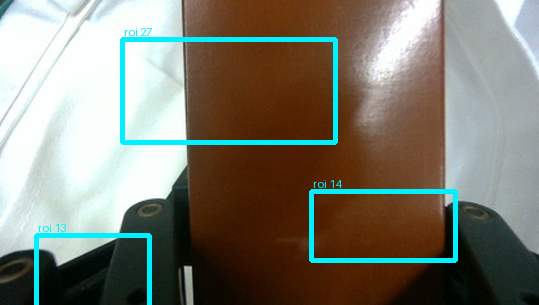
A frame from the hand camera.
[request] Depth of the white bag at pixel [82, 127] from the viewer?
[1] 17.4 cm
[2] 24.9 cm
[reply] [1]
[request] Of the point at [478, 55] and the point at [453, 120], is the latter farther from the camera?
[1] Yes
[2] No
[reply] [1]
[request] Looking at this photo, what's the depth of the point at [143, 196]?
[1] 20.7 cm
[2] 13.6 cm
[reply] [1]
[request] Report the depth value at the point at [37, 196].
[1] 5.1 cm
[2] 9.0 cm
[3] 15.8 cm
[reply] [3]
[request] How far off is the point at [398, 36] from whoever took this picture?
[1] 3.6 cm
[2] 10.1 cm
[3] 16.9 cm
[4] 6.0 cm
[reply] [4]
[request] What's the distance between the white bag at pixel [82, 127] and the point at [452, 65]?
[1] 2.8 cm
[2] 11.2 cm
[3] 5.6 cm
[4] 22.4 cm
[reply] [4]
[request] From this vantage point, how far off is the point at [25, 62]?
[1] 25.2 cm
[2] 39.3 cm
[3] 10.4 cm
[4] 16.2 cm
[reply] [4]
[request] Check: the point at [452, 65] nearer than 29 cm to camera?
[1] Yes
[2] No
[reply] [1]
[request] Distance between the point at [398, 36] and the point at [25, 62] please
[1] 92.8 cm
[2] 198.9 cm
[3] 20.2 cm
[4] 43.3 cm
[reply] [3]
